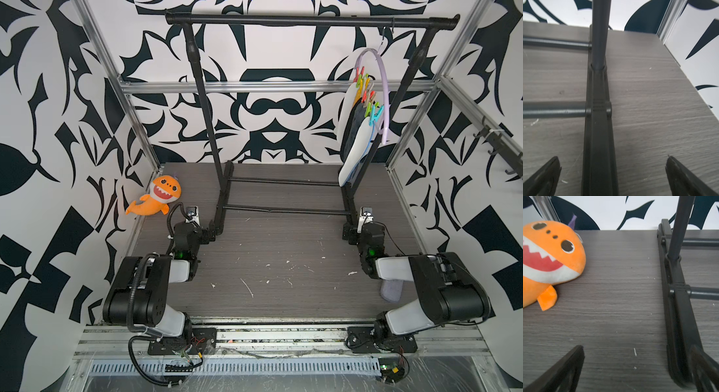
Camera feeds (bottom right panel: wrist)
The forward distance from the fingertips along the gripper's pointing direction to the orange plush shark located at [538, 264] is 11.8 centimeters.
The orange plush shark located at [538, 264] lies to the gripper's left.
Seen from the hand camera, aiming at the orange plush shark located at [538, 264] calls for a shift up.
